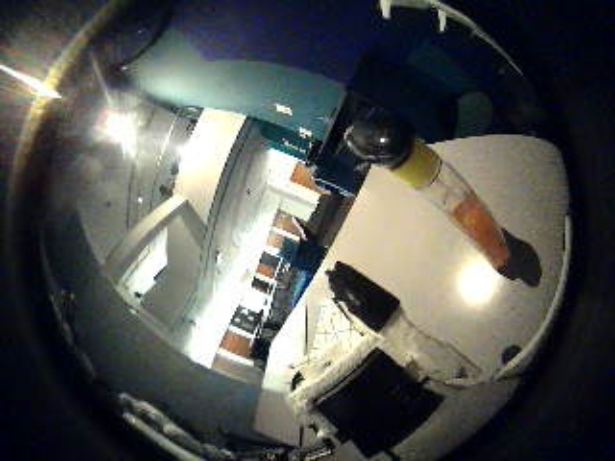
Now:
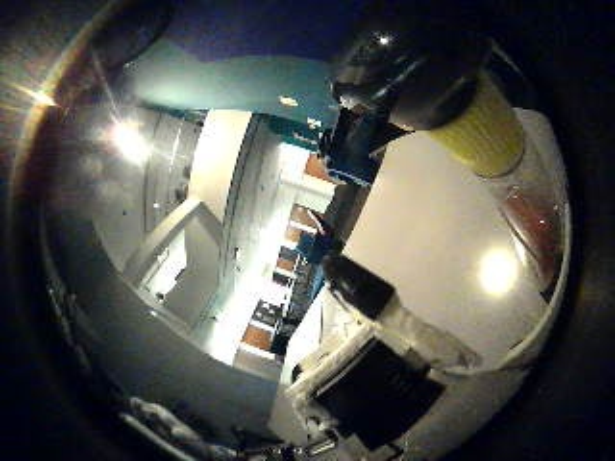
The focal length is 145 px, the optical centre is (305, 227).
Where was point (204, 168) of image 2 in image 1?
[191, 166]
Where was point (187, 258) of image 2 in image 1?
[167, 257]
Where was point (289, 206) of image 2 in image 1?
[273, 212]
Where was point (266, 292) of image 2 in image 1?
[245, 298]
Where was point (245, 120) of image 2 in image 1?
[238, 122]
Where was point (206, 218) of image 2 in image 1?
[190, 217]
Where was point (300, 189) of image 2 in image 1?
[285, 195]
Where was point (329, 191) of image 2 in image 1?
[313, 199]
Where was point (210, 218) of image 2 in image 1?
[194, 218]
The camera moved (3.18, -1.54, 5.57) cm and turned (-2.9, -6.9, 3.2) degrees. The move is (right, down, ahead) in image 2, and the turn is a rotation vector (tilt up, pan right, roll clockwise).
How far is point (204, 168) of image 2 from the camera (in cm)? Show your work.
In image 1: (191, 166)
Lens distortion: too large to triangulate
Depth ≈ 351.6 cm
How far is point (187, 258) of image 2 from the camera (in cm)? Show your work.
In image 1: (167, 257)
Lens distortion: too large to triangulate
Depth ≈ 411.0 cm
